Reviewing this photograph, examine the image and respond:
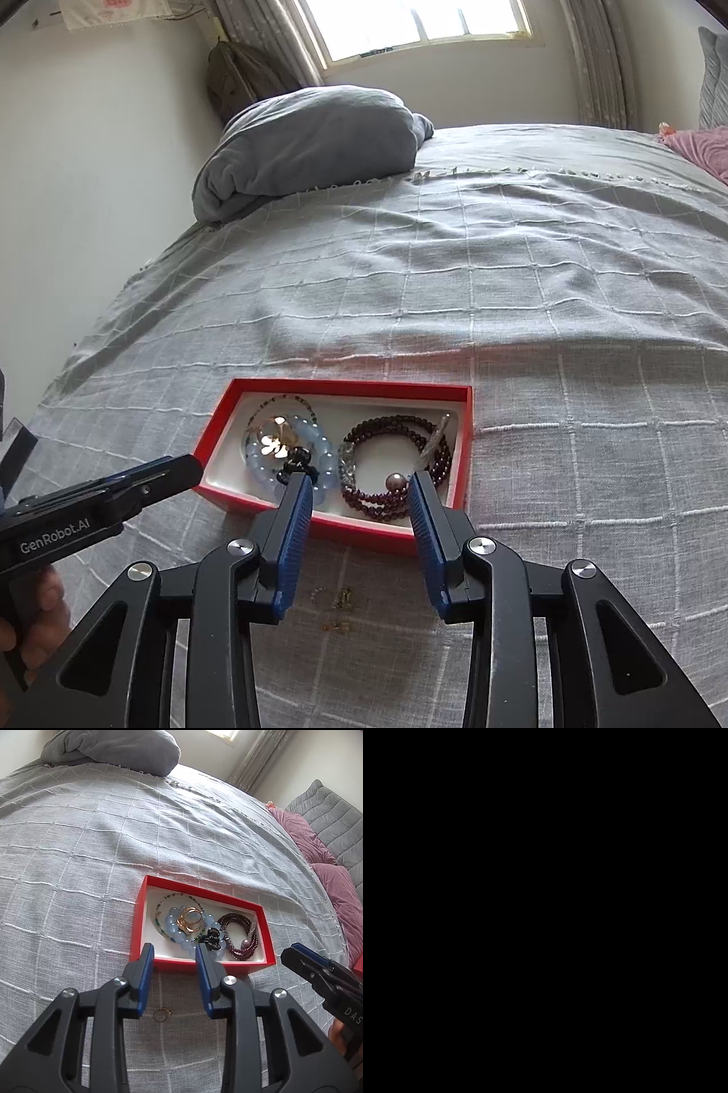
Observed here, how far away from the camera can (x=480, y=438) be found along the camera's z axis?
0.225 metres

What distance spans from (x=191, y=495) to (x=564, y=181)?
72.1 centimetres

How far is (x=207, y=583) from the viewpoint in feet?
0.188

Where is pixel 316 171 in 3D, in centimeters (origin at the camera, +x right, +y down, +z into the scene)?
(-10.1, -42.7, 67.8)

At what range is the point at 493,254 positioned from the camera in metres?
0.361

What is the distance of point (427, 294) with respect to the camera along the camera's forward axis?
352mm

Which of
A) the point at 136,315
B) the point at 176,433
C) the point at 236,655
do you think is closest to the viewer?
the point at 236,655

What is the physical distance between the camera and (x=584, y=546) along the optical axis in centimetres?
15.1

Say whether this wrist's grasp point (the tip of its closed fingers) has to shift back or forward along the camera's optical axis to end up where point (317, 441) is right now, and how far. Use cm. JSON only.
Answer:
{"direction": "forward", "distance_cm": 8.1}

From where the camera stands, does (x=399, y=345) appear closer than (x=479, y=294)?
Yes

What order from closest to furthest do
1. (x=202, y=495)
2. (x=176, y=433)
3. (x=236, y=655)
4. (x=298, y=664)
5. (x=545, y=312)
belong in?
(x=236, y=655) < (x=298, y=664) < (x=202, y=495) < (x=545, y=312) < (x=176, y=433)

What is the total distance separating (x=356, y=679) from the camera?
0.136 m

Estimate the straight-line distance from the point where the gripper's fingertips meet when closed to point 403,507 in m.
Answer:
0.060

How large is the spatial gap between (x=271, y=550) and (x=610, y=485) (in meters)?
0.207

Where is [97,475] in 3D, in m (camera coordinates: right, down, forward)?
(-0.331, 0.130, 0.317)

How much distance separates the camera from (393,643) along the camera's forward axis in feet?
0.484

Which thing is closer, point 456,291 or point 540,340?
point 540,340

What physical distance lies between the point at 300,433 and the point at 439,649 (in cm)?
15.9

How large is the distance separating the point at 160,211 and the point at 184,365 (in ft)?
5.020

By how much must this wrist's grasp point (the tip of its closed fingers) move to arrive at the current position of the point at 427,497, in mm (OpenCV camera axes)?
(20, -6, -24)

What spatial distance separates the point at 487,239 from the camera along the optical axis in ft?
1.231

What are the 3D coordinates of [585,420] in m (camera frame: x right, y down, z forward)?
(0.155, 0.036, 0.204)

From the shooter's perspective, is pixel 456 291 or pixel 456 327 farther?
pixel 456 291

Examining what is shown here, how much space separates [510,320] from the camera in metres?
0.289

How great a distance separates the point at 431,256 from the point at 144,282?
71.4 cm

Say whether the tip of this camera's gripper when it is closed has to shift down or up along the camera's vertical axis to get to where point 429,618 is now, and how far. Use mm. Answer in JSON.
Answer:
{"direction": "down", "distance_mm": 94}

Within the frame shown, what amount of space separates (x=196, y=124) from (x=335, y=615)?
2.340 m
